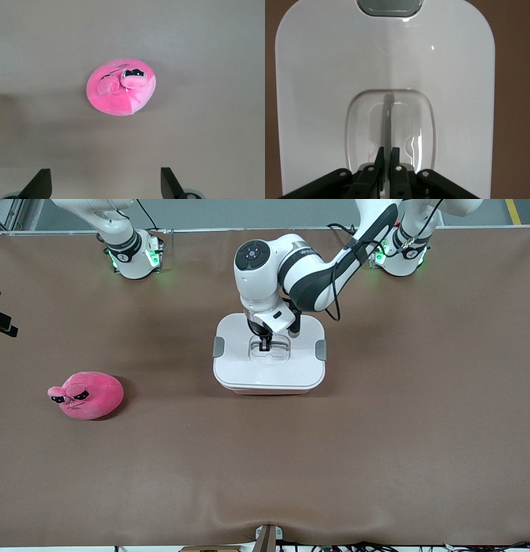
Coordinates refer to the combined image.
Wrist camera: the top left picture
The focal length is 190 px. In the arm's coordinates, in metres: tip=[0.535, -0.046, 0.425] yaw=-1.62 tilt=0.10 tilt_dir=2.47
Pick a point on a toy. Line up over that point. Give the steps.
Toy: pixel (121, 87)
Going straight down, the gripper lands at: (120, 104)
Gap right in the image ≈ 0.004 m
Gap up in the image ≈ 0.044 m
Image right, in the arm's axes = (cos(yaw), sin(yaw)) = (cos(-1.62), sin(-1.62)) = (-0.049, -0.999)
Image up, in the arm's axes = (-sin(yaw), cos(yaw)) = (0.999, -0.049)
Move = gap right × image right + gap up × image up = 0.004 × (-0.049, -0.999) + 0.044 × (0.999, -0.049) = (0.044, -0.006) m
Target = tip + move = (0.535, -0.046) + (0.044, -0.006) = (0.579, -0.052) m
Length of the move = √(0.044² + (-0.006)²) = 0.044 m
Lined up already (within 0.02 m)? 0.044 ≥ 0.02, so no
